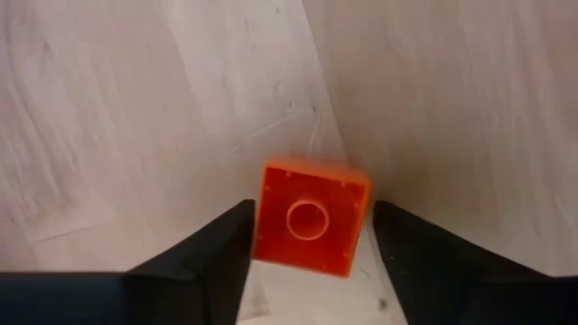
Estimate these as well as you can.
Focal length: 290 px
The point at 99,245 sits 12.0 cm from the camera.
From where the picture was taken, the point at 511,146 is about 9.6 cm away.
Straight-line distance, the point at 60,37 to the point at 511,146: 16.2 cm.
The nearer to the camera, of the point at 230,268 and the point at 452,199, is the point at 230,268.
